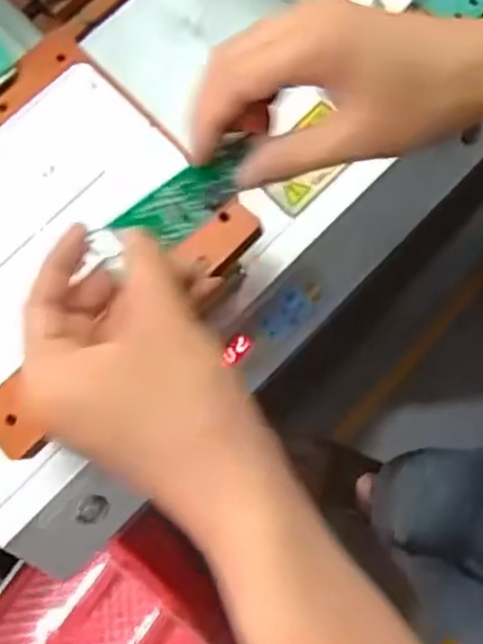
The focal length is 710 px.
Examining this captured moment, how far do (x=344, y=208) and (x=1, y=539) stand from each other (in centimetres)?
30.9

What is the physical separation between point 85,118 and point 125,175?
0.160ft

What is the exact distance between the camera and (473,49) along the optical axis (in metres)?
0.28

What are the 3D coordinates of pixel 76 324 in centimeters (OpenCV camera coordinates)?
(-7.4, -0.2, 33.8)

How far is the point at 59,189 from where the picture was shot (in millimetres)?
455

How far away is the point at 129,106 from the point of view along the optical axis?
45.5 cm

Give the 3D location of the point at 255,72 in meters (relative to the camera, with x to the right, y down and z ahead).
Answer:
(0.007, -0.109, 0.295)

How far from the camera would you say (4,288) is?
1.476ft

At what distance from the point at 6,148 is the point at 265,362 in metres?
0.22

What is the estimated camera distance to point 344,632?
275mm

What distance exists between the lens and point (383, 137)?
305 mm

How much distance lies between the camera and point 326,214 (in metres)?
0.49

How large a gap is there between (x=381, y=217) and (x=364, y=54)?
0.732 feet

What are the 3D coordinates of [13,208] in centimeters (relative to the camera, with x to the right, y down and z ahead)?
(-14.1, -7.5, 45.5)

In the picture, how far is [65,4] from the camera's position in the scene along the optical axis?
52.6cm

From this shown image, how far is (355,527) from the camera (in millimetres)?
1232
